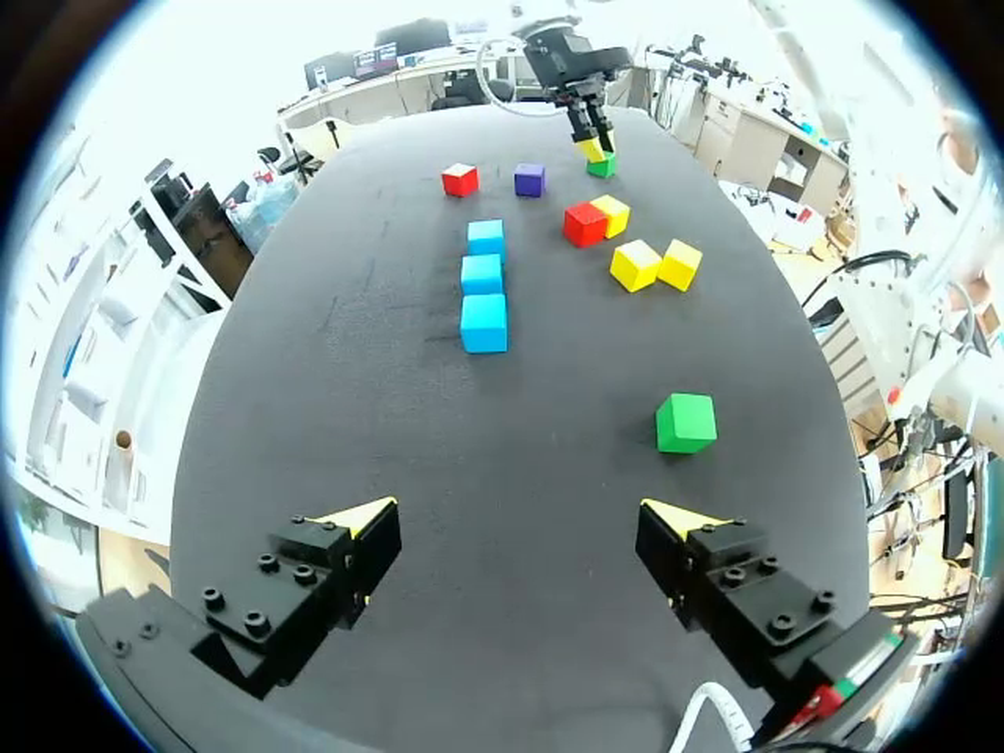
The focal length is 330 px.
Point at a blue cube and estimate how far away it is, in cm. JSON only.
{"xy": [482, 312], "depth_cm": 22.3}
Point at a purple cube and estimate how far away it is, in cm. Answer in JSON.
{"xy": [527, 173], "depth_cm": 31.5}
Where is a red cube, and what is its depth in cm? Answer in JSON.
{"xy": [584, 220], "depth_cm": 27.3}
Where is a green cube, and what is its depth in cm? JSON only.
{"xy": [684, 419], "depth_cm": 18.4}
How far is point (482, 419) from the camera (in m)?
0.22
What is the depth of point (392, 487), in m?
0.20
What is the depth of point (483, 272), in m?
0.24
